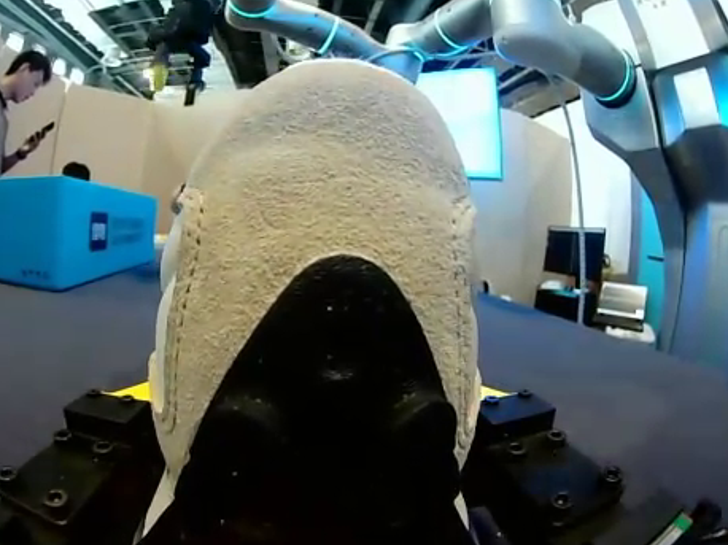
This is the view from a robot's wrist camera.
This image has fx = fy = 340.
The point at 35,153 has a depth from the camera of 132.0 centimetres.
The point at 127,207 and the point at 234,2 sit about 46.0 centimetres from each other.
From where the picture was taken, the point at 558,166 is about 251.5 centimetres away.
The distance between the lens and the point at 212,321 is 5.7 centimetres.
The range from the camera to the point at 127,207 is 46.0 centimetres.
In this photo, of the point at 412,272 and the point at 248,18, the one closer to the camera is the point at 412,272.
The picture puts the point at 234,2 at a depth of 47.1 centimetres.
